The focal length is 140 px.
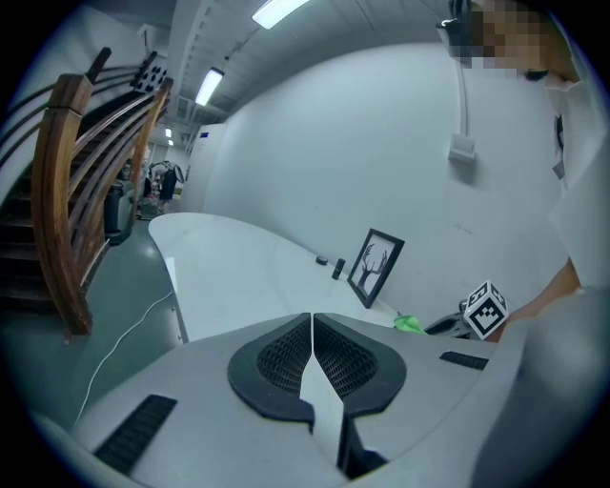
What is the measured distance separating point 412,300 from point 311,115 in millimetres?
1089

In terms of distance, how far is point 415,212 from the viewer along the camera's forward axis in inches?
16.44

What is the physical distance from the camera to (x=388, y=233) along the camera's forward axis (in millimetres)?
476

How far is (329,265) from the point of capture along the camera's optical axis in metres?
0.59

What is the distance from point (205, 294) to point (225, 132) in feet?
9.16

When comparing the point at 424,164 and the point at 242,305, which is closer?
the point at 242,305

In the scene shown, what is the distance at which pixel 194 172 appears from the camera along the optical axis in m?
2.11

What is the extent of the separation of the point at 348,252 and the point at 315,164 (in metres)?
0.48

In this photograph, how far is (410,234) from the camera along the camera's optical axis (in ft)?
1.40

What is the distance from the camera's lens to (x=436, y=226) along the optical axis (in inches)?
14.72

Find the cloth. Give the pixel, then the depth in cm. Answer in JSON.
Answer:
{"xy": [409, 325], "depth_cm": 28.1}

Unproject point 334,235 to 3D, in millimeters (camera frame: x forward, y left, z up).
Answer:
(618, -117, 35)

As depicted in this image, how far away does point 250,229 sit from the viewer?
2.362 feet

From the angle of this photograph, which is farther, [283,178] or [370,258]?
[283,178]

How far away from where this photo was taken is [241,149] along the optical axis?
4.256 feet

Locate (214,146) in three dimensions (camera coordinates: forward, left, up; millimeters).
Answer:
(1920, 1566, 1662)

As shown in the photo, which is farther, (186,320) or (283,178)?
(283,178)

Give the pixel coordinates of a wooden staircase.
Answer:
[87, 192]

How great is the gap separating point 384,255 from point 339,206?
1.068 ft
